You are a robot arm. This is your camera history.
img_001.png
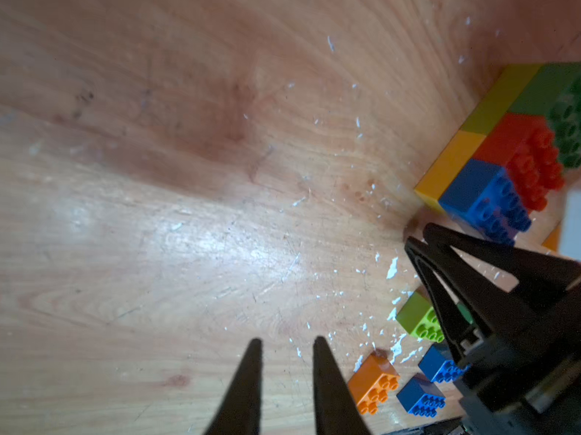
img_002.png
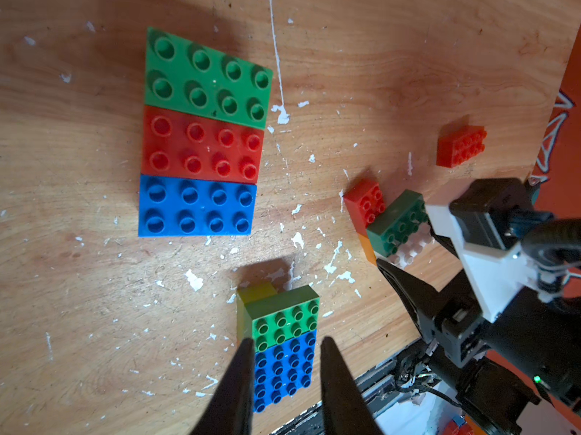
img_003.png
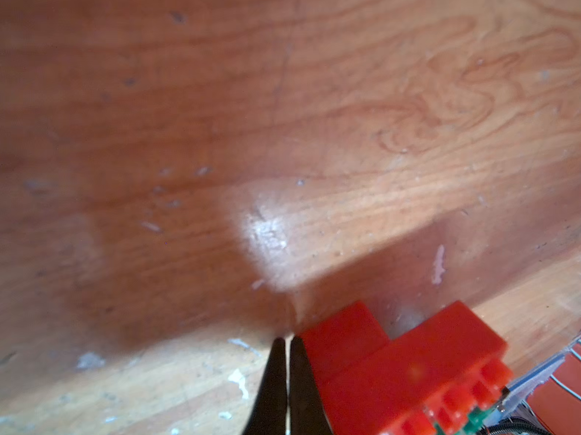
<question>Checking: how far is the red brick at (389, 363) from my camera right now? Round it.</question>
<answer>About 9 cm.</answer>
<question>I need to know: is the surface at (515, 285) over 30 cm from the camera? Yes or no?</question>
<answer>No.</answer>
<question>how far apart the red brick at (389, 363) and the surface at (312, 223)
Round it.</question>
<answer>About 6 cm.</answer>
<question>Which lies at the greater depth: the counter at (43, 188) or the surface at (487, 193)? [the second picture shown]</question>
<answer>The surface at (487, 193).</answer>
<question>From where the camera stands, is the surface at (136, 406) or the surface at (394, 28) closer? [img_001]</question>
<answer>The surface at (394, 28).</answer>
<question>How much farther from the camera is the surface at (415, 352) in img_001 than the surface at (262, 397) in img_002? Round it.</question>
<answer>6 cm.</answer>
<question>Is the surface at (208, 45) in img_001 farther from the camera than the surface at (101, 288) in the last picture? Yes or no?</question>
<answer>Yes.</answer>
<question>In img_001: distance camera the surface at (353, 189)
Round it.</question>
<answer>About 16 cm.</answer>
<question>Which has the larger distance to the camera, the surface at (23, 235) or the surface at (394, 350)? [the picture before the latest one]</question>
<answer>The surface at (394, 350).</answer>
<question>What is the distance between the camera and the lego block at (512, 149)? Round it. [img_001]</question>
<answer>About 14 cm.</answer>
